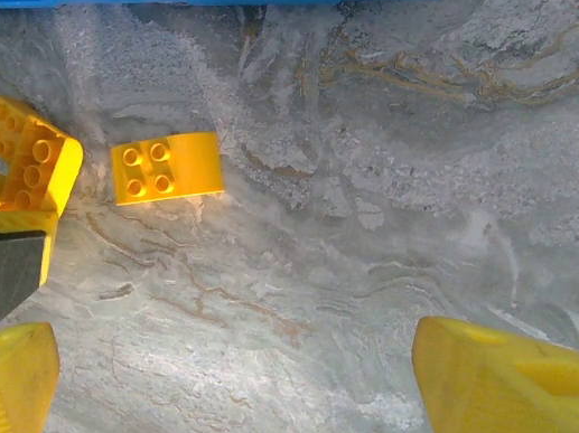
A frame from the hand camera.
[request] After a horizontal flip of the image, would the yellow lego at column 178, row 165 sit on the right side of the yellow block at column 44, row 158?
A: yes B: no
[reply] B
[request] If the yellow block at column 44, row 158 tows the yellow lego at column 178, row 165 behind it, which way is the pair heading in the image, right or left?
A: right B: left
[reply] B
